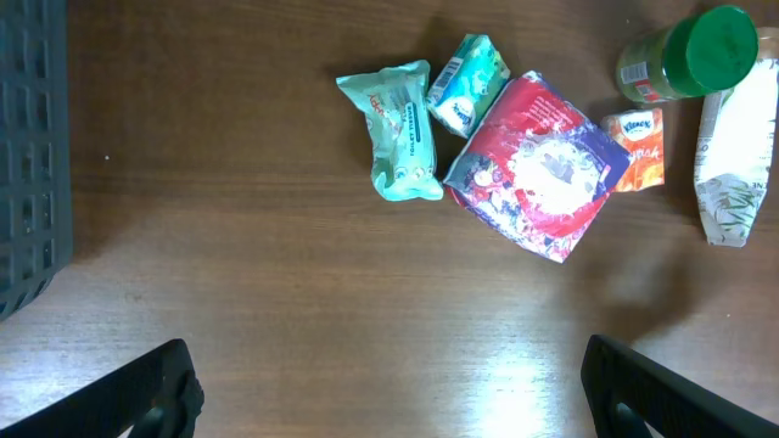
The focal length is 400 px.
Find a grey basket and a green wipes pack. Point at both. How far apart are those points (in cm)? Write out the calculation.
Grey basket: pixel (37, 217), depth ≈ 28.8 cm
Green wipes pack: pixel (385, 93), depth ≈ 33.1 cm
Gap across the image ≈ 27.6 cm
Depth gap = 33.1 - 28.8 = 4.3 cm
Total distance = √(gap across the image² + depth gap²) = √(27.6² + 4.3²) = 27.9 cm
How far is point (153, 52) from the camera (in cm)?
33.6
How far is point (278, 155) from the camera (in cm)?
36.3
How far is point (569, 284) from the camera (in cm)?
42.6
